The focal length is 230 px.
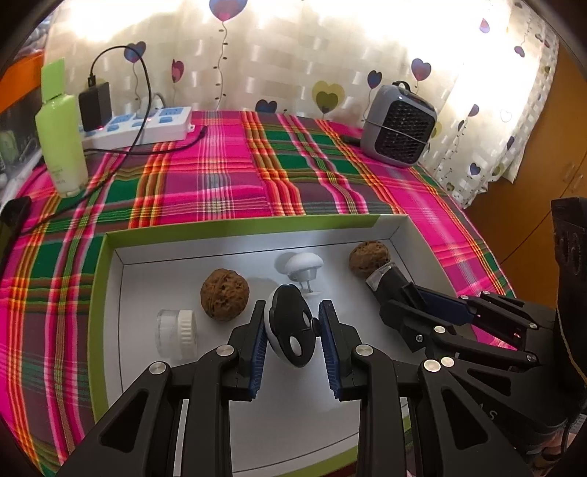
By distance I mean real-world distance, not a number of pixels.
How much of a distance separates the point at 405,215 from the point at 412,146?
20.3 centimetres

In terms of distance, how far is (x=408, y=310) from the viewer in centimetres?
12.4

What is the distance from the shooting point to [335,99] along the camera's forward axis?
1.303ft

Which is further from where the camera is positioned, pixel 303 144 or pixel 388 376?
pixel 303 144

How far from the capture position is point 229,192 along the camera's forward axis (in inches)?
7.79

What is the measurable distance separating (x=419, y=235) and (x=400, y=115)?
21.4 centimetres

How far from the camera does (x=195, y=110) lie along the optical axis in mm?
333

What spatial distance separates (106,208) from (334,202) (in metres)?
0.225

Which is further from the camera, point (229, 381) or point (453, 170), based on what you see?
point (453, 170)

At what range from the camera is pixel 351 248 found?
0.624ft

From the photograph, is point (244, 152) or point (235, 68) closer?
point (244, 152)

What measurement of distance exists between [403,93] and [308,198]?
231 mm

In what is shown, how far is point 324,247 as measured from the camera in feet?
0.602

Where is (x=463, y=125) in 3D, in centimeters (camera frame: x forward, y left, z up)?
(54.2, -61.0, 44.2)

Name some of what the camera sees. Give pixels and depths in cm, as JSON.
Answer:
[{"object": "white box", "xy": [110, 294], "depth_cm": 10.2}, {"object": "white plastic knob", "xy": [303, 266], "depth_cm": 14.2}, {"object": "shallow cardboard tray", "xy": [110, 257], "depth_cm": 10.8}, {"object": "black-and-white round gadget", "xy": [290, 330], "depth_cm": 10.0}]

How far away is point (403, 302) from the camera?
0.460 feet

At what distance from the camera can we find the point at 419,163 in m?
0.410

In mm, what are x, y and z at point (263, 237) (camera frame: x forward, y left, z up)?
(154, 20, 8)
